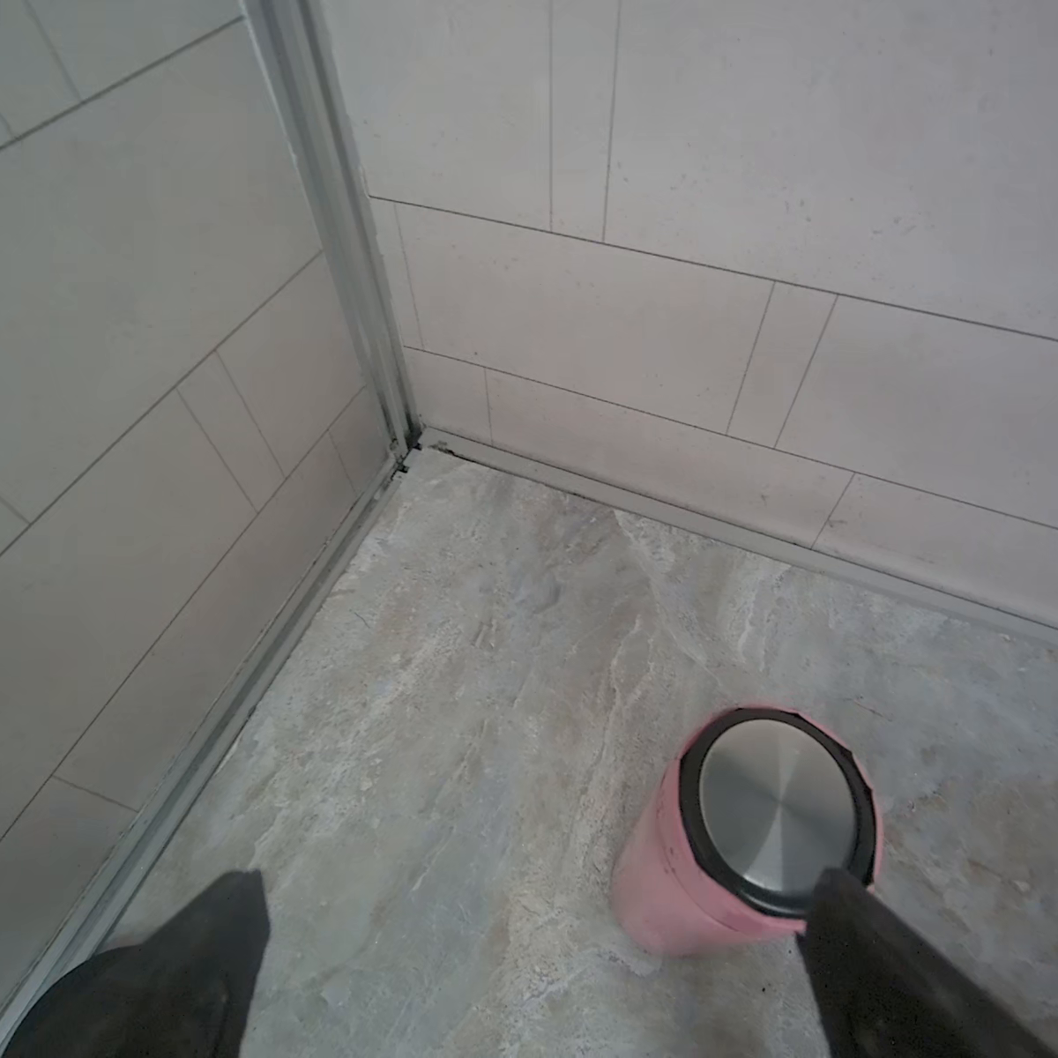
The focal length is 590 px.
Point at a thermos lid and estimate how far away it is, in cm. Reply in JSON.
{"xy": [778, 802], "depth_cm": 18.5}
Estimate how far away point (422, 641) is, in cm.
46.0
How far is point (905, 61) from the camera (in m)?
0.275
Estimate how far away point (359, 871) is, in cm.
37.7
